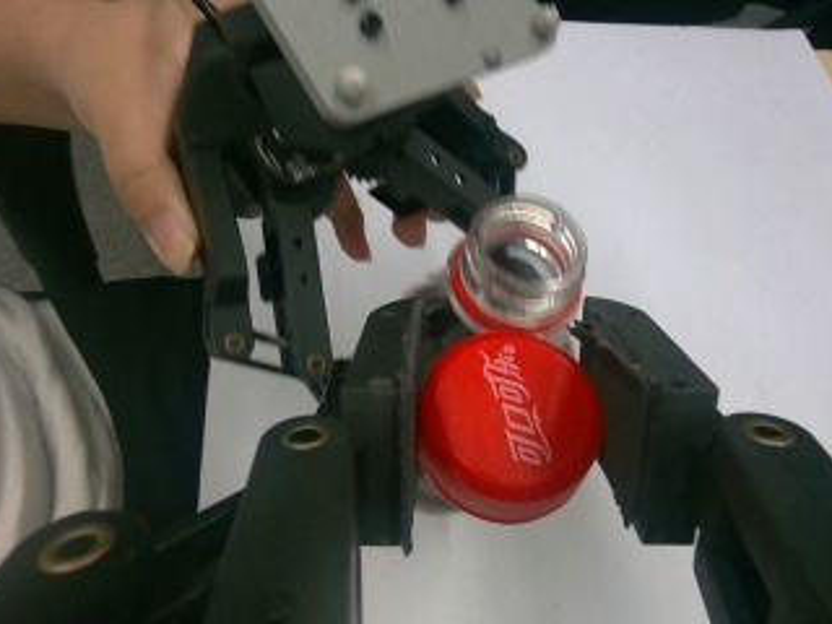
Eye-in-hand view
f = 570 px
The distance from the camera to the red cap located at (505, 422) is 8.6 cm.
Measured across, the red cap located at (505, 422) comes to 2.7 cm.
